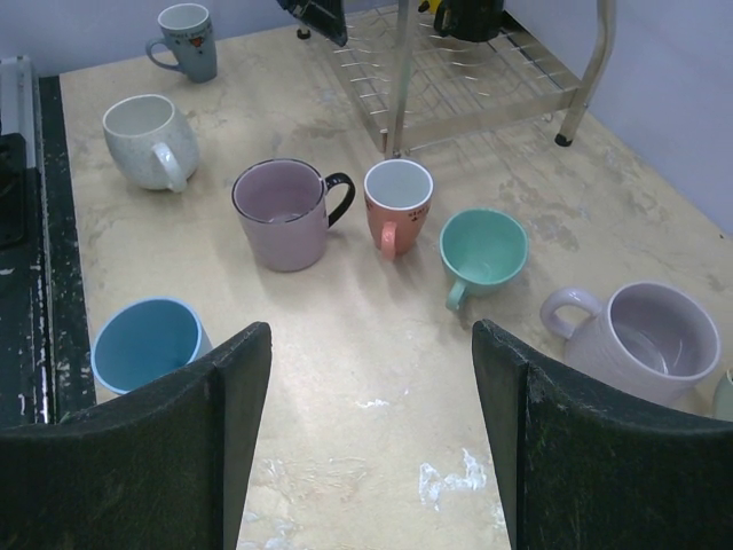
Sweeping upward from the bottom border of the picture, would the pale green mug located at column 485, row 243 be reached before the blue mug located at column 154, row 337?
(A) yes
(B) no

B

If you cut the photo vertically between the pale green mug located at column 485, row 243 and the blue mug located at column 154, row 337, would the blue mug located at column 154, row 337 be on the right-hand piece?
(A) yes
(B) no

B

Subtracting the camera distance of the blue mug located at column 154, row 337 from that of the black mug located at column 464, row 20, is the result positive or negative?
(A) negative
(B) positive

B

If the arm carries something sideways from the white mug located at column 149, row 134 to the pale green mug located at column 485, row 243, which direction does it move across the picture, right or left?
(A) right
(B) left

A

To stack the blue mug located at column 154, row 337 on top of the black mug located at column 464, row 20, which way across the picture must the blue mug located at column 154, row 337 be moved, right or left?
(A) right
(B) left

A

